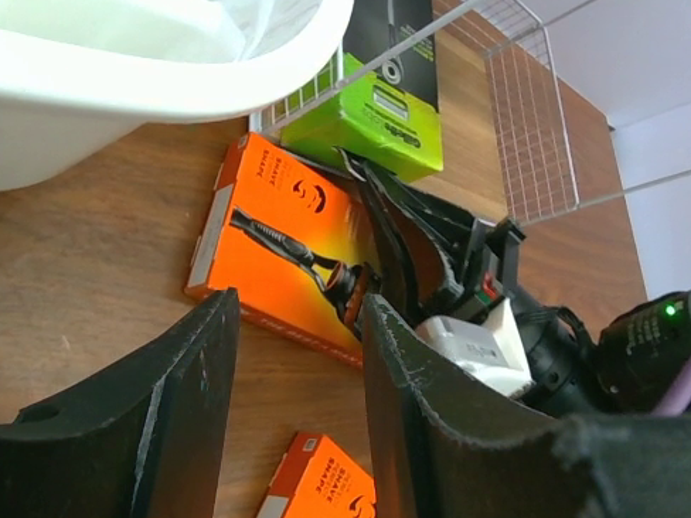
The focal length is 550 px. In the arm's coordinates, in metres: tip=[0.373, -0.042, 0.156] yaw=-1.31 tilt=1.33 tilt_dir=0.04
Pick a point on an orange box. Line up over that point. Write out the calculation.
Orange box: pixel (286, 238)
Going straight down, the gripper lands at: (95, 366)
Offset right in the picture: about 0.089 m
Offset up in the picture: about 0.078 m
Picture right, in the arm's axes = (cos(yaw), sin(yaw)) = (cos(-1.31), sin(-1.31)) = (0.258, -0.966)
Picture up, in the arm's axes = (-sin(yaw), cos(yaw)) = (0.966, 0.258)
Move = offset right * picture right + offset up * picture up = 0.089 * (0.258, -0.966) + 0.078 * (0.966, 0.258) = (0.098, -0.066) m
New position = tip + move = (0.373, -0.042) + (0.098, -0.066) = (0.471, -0.108) m
Distance to move = sqrt(0.098^2 + (-0.066)^2) = 0.118 m
Lined up before moving (within 0.02 m)? 0.118 >= 0.02, so no
